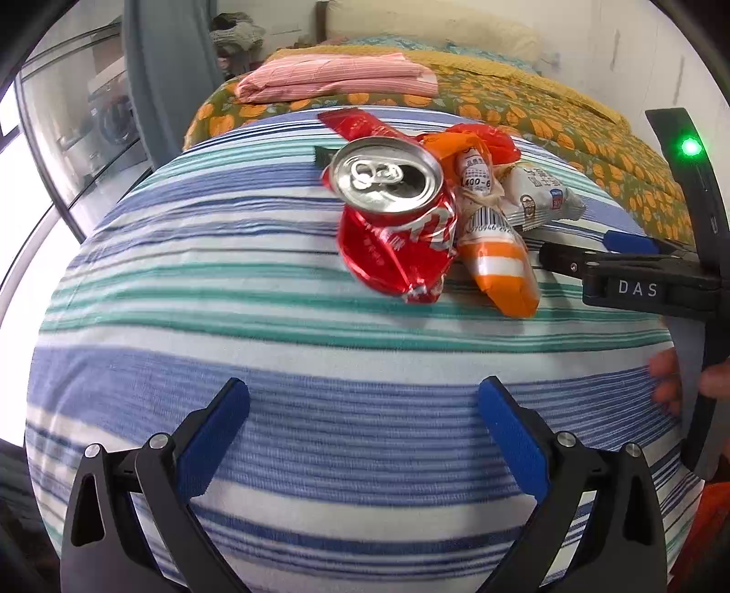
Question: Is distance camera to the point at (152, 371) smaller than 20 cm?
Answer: yep

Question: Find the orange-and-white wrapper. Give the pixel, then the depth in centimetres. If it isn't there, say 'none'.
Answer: (500, 269), 11 cm

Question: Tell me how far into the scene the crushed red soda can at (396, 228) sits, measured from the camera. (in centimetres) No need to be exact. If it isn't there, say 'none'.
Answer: 12

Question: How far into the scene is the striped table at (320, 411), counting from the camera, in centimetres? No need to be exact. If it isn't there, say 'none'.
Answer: 11

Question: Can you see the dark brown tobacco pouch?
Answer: nope

